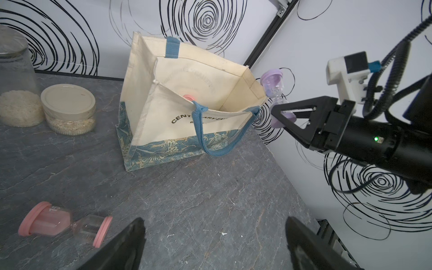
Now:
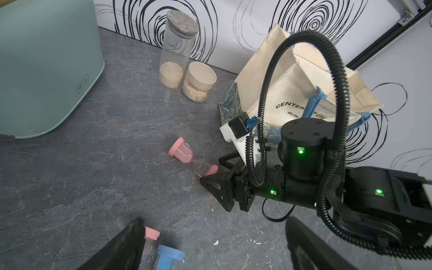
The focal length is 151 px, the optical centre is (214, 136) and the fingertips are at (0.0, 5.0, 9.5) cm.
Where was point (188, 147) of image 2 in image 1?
[56, 211]
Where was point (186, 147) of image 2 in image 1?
[51, 213]
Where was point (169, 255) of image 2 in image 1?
out of view
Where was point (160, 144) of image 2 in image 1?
[9, 223]
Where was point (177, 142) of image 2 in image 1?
[31, 213]
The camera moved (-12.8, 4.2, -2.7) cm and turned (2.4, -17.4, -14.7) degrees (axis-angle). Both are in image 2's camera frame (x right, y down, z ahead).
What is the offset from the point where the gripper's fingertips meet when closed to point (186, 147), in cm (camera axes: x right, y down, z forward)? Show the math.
Match in image 1: (51, 213)
Lens distortion: small
Without the rotation = (51, 213) rotated by (-2.4, 17.4, 14.7) degrees = (115, 173)
Disparity in x = 115 - 186 = -71 px
Pixels from centre = 115 - 214 = -99 px
Depth = (focal length × move right - pixels from centre × move ahead) / disparity = (151 × (-12.8) - (-99) × (-2.7)) / (-71) = (-1932.8 - 267.3) / (-71) = -2200.1 / (-71) = 31.0 cm
Right of the camera ≈ -5.8 cm
Down from the camera ≈ 2.1 cm
Offset = (right, down, depth) - fingertips = (-5.8, 2.1, 31.0) - (0.0, 5.0, 9.5) = (-5.8, -2.9, 21.5) cm
Between the fingers? no
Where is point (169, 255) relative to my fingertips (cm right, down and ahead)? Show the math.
Match in image 1: out of view, so can't triangulate
Depth ≈ 21.2 cm
Right of the camera ≈ -6.4 cm
Down from the camera ≈ 15.7 cm
Offset = (right, down, depth) - fingertips = (-6.4, 15.7, 21.2) - (0.0, 5.0, 9.5) = (-6.4, 10.7, 11.7) cm
Between the fingers? no
